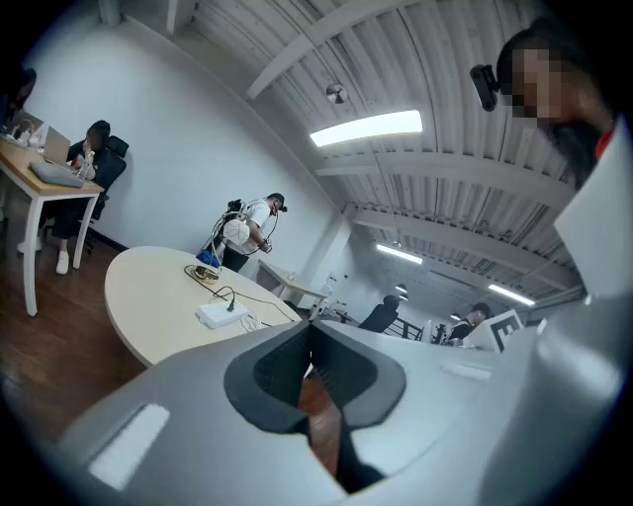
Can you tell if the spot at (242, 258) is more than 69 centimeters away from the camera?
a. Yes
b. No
a
